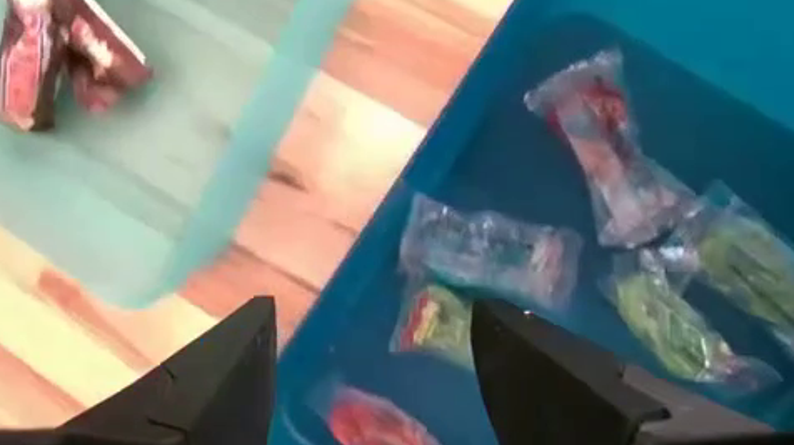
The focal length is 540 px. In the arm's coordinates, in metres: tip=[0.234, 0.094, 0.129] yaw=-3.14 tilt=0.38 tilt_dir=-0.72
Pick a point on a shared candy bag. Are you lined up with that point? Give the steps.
Shared candy bag: at (641, 197)
Going straight down, the gripper lands at: (443, 234)
Offset right in the image ≈ 0.076 m
Offset up in the image ≈ 0.018 m
Image right, in the arm's axes = (cos(yaw), sin(yaw)) = (cos(-3.14), sin(-3.14)) = (-1.000, -0.002)
Image up, in the arm's axes = (-sin(yaw), cos(yaw)) = (0.002, -1.000)
Move = offset right × image right + offset up × image up = 0.076 × (-1.000, -0.002) + 0.018 × (0.002, -1.000) = (-0.076, -0.018) m
Target = tip + move = (0.234, 0.094) + (-0.076, -0.018) = (0.158, 0.076) m
Distance to move = √((-0.076)² + (-0.018)²) = 0.078 m
Lined up (within 0.02 m)? 0.078 ≥ 0.02, so no
